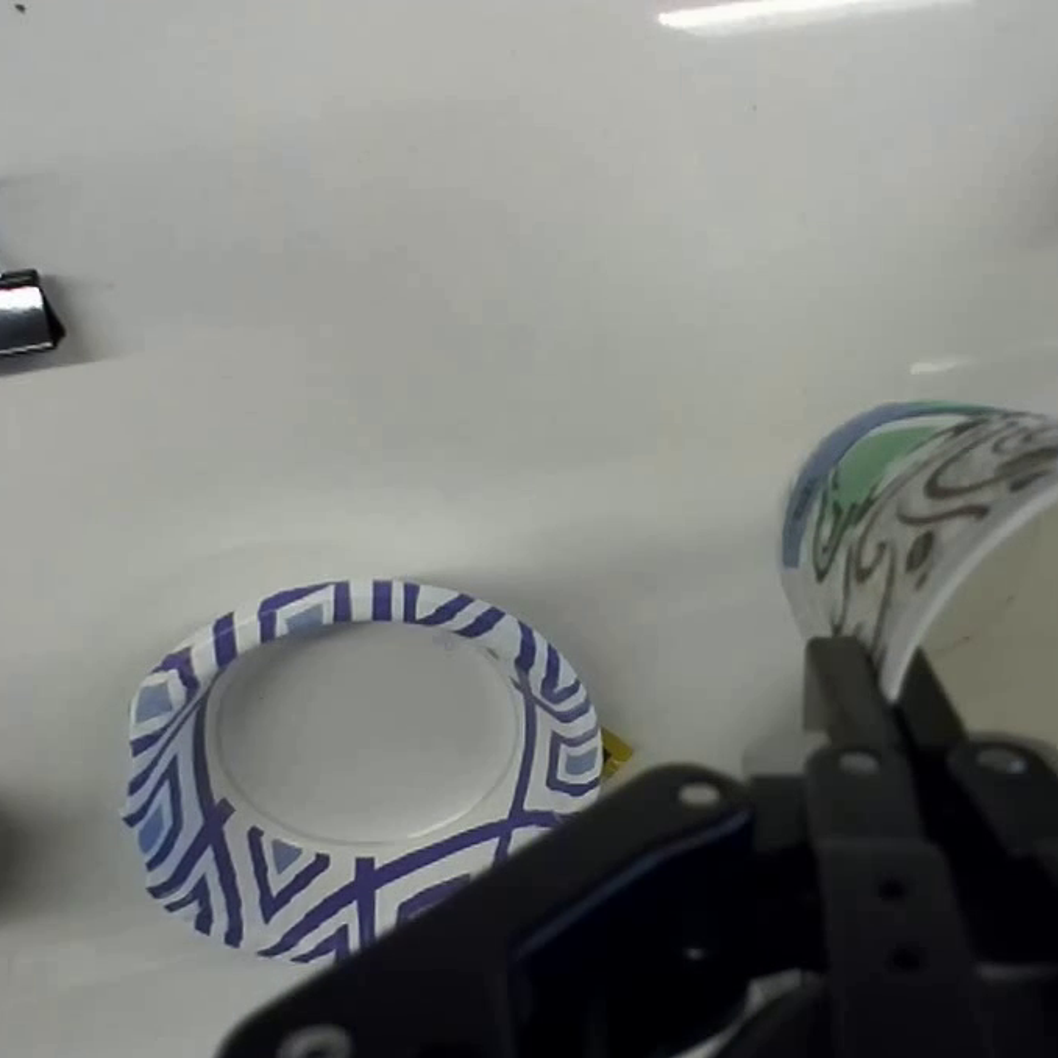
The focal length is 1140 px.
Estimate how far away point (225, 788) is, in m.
0.38
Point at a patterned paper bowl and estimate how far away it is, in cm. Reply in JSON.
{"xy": [355, 759], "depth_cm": 39.4}
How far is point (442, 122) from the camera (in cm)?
30.2
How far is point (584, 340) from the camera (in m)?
0.34
